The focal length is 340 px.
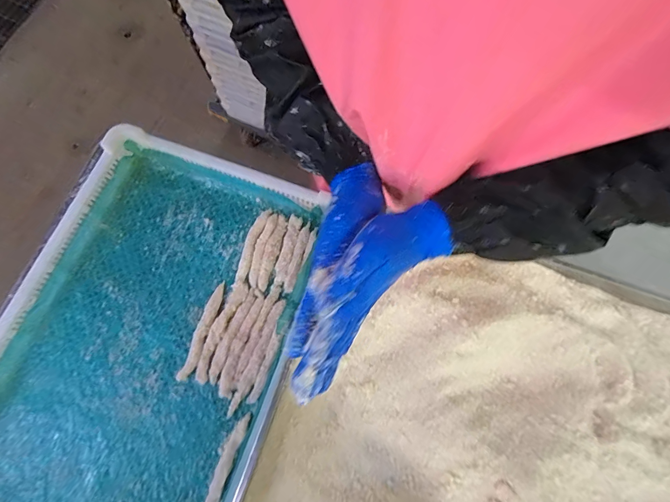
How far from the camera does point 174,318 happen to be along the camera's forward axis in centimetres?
51.1

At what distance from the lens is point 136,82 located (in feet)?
5.64

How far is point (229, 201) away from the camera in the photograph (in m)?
0.57

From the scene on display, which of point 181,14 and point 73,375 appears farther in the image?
point 181,14

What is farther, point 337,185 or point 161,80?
point 161,80

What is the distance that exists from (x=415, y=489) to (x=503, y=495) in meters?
0.11

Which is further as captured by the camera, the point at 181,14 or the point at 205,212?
the point at 181,14

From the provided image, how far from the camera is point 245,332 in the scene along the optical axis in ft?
1.65

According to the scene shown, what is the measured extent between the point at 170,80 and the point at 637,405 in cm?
203.3

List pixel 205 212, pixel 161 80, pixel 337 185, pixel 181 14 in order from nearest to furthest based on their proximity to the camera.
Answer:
pixel 337 185
pixel 205 212
pixel 181 14
pixel 161 80

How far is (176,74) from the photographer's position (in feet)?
5.54

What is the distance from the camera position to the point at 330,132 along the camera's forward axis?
314 millimetres

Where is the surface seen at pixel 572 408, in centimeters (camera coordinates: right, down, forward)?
(33.0, 21.9, 47.1)

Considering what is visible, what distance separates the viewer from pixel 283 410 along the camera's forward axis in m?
0.46

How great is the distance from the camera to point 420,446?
1.577 feet

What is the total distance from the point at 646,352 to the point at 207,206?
27.80 inches

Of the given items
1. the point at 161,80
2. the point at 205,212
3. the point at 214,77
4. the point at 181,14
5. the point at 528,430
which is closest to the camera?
the point at 528,430

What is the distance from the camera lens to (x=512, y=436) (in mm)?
467

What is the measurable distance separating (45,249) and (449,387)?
2.011 feet

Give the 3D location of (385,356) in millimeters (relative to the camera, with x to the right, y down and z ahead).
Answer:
(75, 158, 509)

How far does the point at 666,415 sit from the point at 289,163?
4.925 feet

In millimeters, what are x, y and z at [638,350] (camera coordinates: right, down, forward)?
(444, 145, 497)

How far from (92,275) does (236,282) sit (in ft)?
0.73
